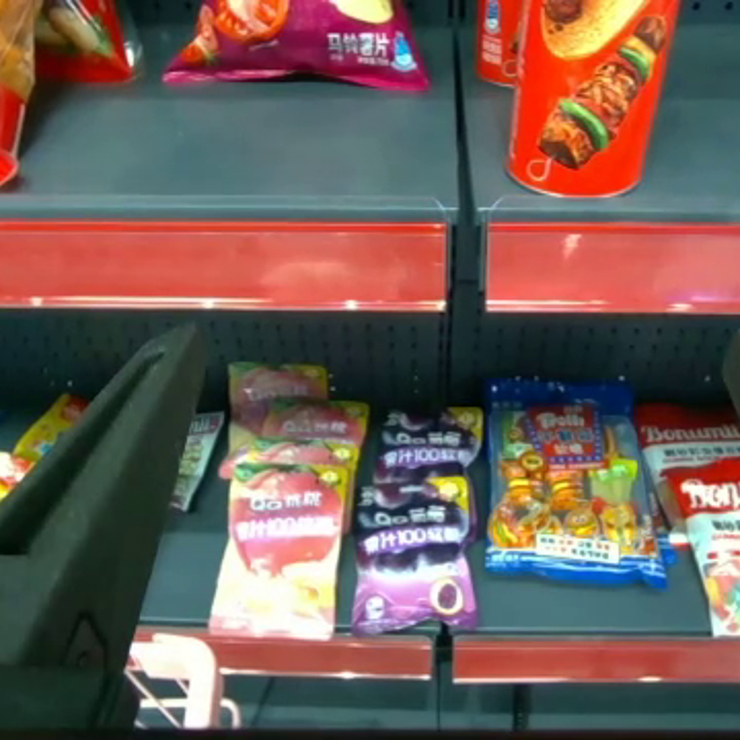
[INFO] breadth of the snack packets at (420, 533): 9.9 centimetres
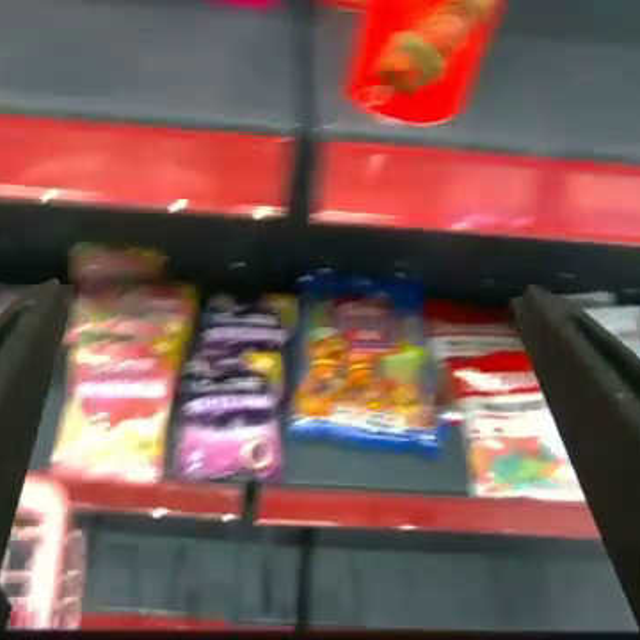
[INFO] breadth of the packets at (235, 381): 11.8 centimetres
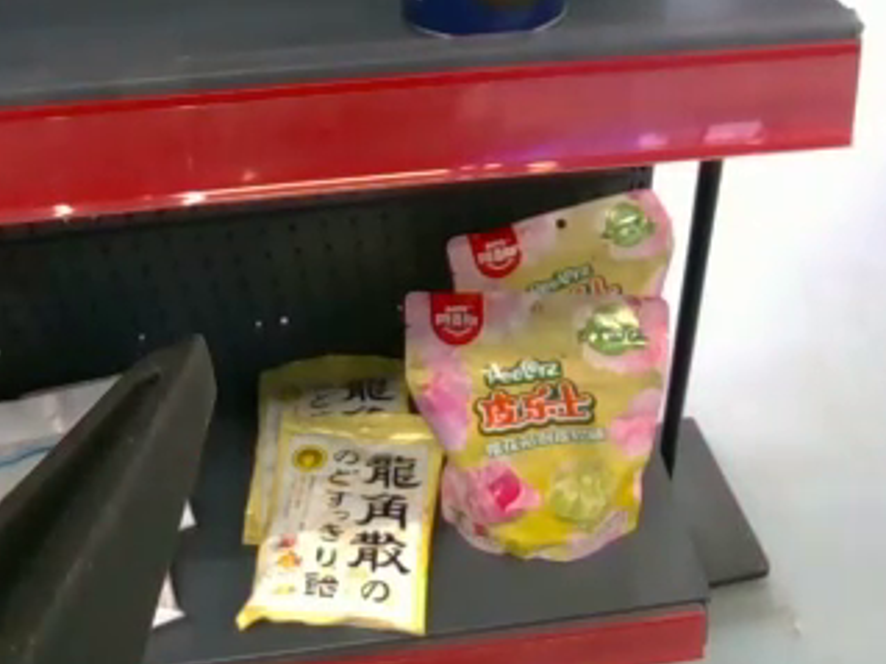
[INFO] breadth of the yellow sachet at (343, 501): 11.7 centimetres
